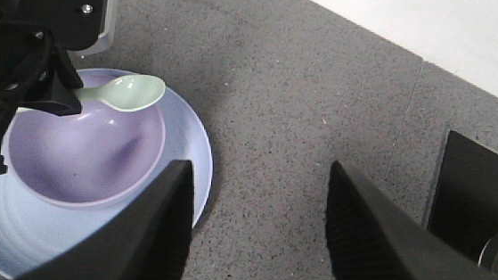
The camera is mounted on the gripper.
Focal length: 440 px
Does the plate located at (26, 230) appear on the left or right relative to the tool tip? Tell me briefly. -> Confirmed: left.
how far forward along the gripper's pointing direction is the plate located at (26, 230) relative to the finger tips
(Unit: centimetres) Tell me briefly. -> 21.7 cm or so.
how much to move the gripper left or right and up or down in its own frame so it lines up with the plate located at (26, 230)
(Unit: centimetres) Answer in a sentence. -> Move 20.7 cm to the left and 19.1 cm down.
